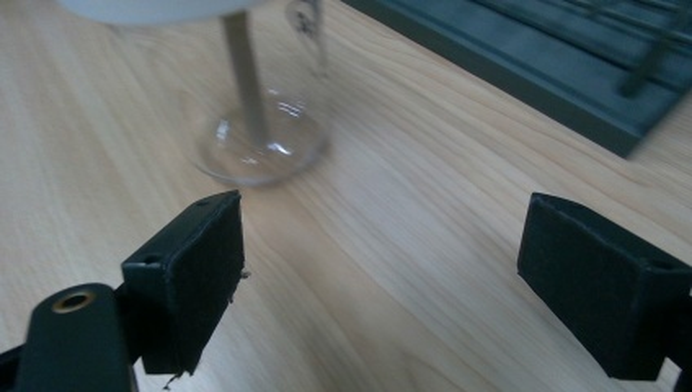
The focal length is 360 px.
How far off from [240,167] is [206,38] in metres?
0.124

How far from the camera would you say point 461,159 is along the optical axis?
6.64 inches

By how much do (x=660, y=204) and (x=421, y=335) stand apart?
0.387 ft

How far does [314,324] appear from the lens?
129 millimetres

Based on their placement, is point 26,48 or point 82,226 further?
point 26,48

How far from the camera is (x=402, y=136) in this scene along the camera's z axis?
0.179m

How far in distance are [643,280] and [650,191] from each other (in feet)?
0.406

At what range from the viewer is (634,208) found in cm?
14.8

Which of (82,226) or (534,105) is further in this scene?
(534,105)

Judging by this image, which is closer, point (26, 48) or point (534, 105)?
point (534, 105)

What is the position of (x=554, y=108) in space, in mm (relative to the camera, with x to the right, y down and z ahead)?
(104, -44, 177)

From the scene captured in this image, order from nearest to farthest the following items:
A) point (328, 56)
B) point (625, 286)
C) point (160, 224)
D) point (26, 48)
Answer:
point (625, 286), point (160, 224), point (328, 56), point (26, 48)

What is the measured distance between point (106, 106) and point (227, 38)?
11.9cm

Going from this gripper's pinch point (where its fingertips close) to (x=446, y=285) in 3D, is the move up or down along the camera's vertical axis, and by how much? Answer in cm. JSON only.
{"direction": "down", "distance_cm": 2.7}

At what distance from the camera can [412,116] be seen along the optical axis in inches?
7.34

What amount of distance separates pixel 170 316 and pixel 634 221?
0.172m

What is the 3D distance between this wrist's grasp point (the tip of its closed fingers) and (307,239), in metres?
0.045

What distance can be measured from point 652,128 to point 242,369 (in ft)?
0.643

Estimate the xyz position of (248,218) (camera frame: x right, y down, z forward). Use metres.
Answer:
(-0.042, 0.010, 0.156)

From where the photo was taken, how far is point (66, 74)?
226 millimetres

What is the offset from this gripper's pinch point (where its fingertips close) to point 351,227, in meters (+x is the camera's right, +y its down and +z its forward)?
(-0.006, 0.007, 0.038)

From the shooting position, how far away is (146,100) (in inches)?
8.12

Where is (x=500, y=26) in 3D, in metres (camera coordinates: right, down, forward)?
(0.086, -0.094, 0.196)

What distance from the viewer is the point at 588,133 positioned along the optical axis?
0.170 m

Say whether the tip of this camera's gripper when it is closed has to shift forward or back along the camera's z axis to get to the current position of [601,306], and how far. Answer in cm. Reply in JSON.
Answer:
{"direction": "back", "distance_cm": 4.3}

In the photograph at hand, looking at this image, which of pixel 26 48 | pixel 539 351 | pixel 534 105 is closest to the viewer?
pixel 539 351

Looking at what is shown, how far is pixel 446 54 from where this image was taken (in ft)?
0.693
